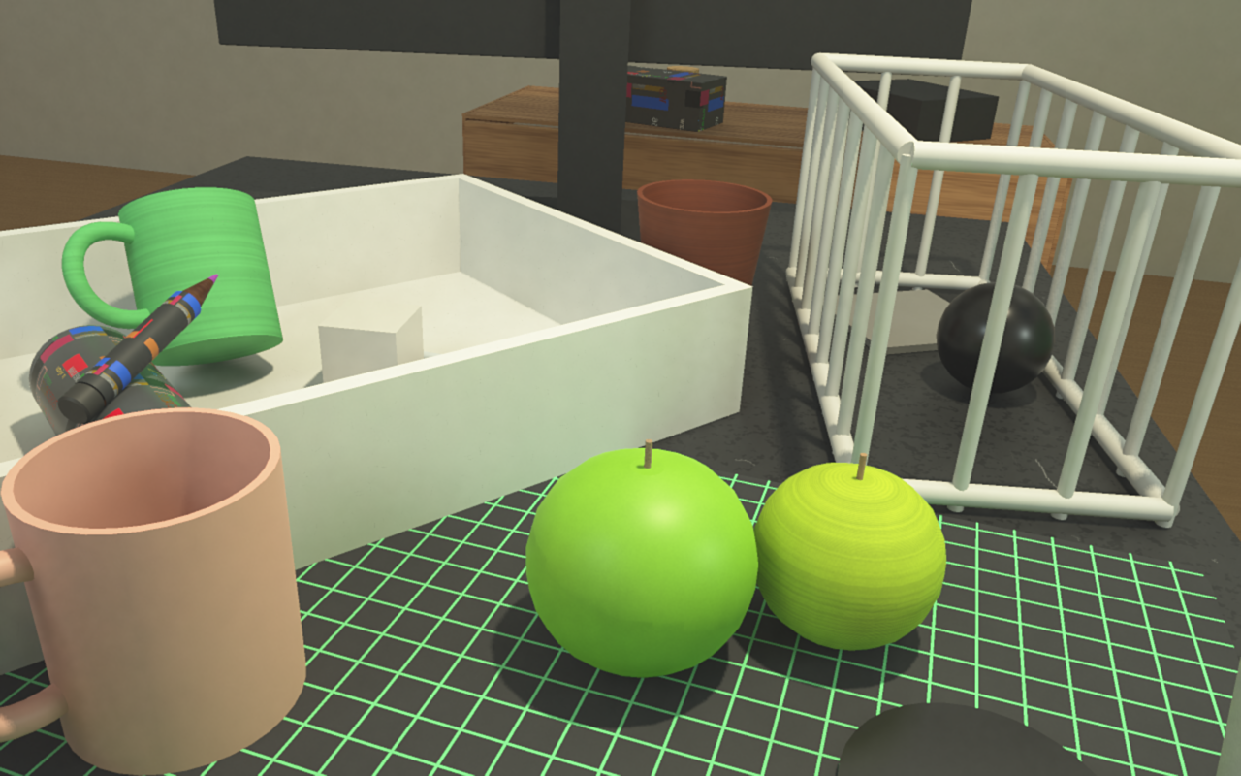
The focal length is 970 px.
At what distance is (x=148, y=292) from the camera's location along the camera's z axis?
516mm

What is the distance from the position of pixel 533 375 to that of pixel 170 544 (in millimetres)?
200

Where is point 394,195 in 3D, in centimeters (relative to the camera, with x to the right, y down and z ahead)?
(-16.0, -13.6, 69.0)

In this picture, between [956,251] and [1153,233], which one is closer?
[1153,233]

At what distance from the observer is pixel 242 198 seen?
54.1 centimetres

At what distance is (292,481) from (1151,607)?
0.36 metres

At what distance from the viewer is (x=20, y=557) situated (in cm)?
27.6

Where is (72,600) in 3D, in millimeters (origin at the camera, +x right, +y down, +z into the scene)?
(-156, 60, 276)

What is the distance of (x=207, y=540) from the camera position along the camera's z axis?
0.28 m

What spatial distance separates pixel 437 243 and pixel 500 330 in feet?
0.40

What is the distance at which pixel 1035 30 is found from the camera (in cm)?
345.1

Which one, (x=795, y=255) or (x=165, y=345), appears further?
(x=795, y=255)

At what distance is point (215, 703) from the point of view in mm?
302

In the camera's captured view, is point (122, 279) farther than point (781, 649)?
Yes

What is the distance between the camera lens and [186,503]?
1.143 feet

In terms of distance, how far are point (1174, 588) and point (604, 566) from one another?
26.6 cm

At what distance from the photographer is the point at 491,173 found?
4.432 feet
